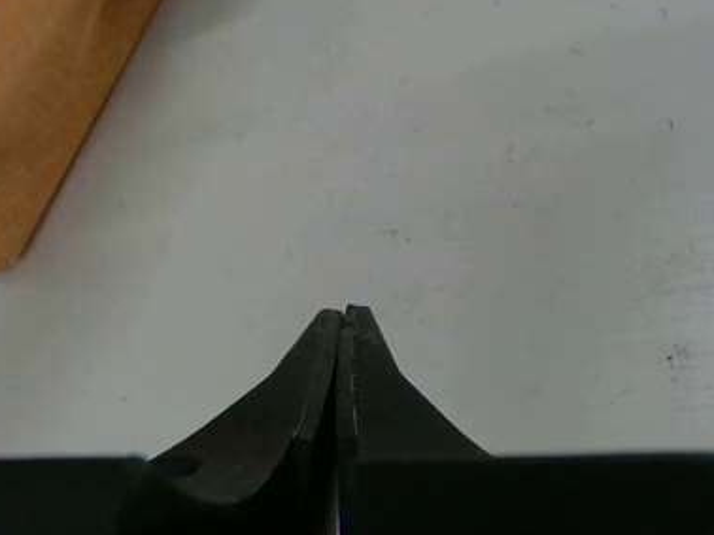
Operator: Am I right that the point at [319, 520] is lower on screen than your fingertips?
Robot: Yes.
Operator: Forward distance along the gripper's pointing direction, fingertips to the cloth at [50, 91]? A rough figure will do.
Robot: 26 centimetres.
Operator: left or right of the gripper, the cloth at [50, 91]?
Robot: Left.
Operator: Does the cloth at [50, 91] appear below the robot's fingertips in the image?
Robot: No.
